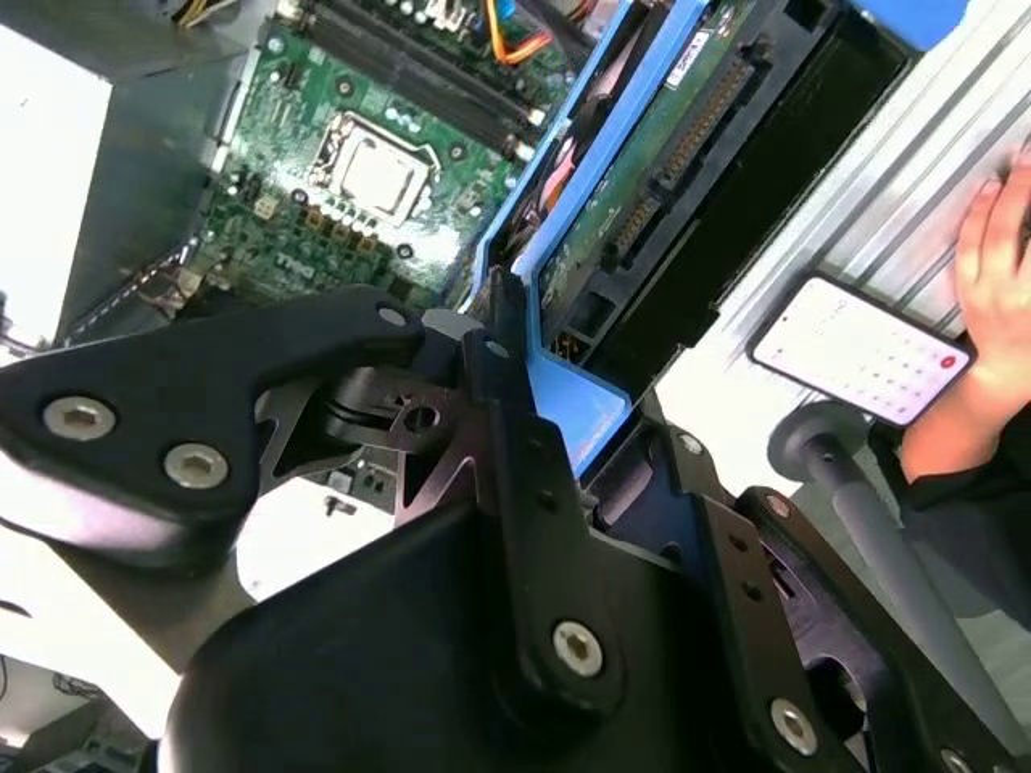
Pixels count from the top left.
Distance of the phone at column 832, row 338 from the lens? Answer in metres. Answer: 0.468 m
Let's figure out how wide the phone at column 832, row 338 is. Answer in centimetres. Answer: 7.7 cm
